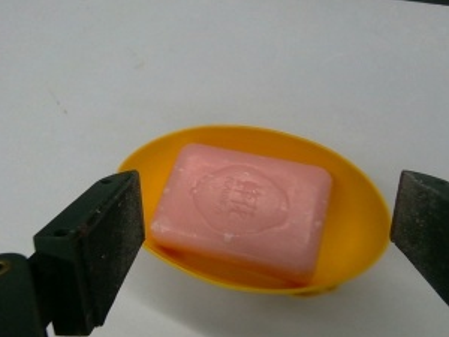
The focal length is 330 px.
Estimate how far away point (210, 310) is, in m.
0.179
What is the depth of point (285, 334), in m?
0.169
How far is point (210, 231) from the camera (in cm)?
14.2
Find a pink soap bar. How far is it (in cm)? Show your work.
Pixel: (244, 201)
Edges: (162, 195), (322, 227)
Span in the image = √((322 − 162)² + (227 − 195)²) = 163 px
Real span ≈ 7.3 cm
Distance = focal length × real span ÷ span in the image = 330 × 7.3 ÷ 163 = 14.8 cm
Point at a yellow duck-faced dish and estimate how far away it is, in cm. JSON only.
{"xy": [353, 243], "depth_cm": 14.4}
